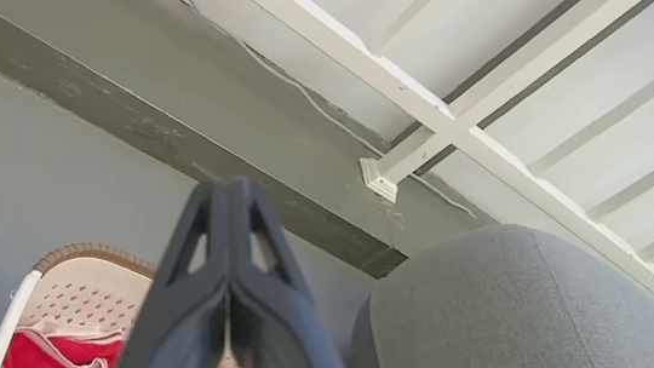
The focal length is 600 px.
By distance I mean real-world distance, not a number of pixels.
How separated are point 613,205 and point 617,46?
301 millimetres

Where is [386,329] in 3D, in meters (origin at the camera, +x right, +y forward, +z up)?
(0.067, 0.725, -0.170)

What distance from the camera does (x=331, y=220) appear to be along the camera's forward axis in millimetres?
925

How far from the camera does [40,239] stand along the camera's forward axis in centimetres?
57.9

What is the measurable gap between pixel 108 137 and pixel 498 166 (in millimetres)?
656

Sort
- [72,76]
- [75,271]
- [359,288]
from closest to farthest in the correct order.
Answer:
1. [75,271]
2. [72,76]
3. [359,288]

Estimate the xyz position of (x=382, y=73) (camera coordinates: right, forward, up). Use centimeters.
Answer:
(7.9, 90.8, 16.6)

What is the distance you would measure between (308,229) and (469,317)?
0.326 metres

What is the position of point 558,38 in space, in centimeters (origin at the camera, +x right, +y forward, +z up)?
(33.1, 93.2, 21.4)

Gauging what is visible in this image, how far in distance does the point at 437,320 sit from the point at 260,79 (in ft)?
1.706

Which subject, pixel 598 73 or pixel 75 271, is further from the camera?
pixel 598 73

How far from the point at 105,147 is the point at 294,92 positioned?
0.436m

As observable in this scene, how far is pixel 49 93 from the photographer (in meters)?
0.696

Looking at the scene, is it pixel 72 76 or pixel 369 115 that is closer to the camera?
pixel 72 76

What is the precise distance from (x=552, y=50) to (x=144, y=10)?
1.993 feet

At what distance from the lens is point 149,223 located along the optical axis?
0.710m

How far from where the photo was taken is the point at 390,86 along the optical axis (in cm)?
92.7

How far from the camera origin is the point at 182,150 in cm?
79.0

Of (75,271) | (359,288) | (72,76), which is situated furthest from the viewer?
(359,288)

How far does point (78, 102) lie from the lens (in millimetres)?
712

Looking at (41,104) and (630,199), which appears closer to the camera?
(41,104)

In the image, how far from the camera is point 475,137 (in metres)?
1.023

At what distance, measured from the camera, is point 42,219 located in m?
0.593
